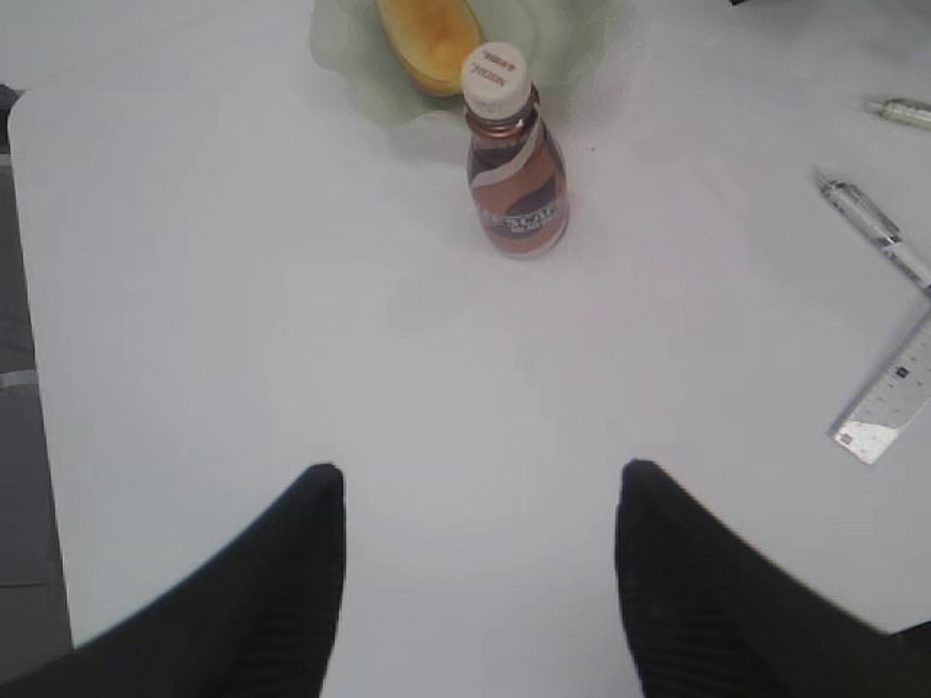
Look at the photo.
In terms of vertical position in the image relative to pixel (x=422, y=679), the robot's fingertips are further up.
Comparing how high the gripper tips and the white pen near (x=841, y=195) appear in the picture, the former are lower.
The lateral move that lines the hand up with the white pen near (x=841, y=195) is 23 cm right.
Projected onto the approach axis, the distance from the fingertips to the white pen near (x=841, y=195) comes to 34 cm.
